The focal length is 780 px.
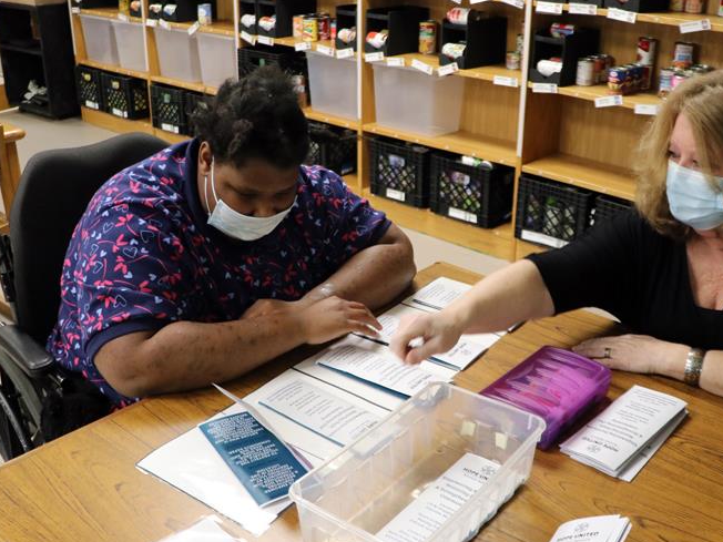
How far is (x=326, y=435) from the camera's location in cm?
125

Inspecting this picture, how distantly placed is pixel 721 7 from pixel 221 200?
7.81 feet

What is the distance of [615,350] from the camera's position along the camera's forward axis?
4.72 ft

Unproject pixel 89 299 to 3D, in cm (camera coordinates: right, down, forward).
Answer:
(-47, 5, 139)

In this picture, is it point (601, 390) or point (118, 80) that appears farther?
point (118, 80)

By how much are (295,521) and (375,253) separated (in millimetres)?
778

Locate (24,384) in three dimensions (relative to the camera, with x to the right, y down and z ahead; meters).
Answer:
(-0.65, 0.22, 1.55)

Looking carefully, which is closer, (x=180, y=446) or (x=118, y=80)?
(x=180, y=446)

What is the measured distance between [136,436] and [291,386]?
0.27m

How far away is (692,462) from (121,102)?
17.7ft

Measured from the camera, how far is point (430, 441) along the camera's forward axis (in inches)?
47.3

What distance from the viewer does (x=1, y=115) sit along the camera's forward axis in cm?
631

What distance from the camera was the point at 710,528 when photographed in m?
1.05

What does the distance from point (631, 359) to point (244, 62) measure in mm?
3718

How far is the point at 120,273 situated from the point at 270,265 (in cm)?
36

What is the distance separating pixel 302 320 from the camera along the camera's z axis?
4.86 ft

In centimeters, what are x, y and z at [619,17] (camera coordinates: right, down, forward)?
(102, -100, 303)

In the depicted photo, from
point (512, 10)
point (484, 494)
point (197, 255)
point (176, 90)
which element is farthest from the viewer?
point (176, 90)

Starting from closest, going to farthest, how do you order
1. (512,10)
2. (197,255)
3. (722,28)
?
(197,255)
(722,28)
(512,10)

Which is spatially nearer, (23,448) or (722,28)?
(23,448)

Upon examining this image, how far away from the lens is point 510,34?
3767mm

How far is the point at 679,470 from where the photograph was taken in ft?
3.82

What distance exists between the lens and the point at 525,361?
1393mm
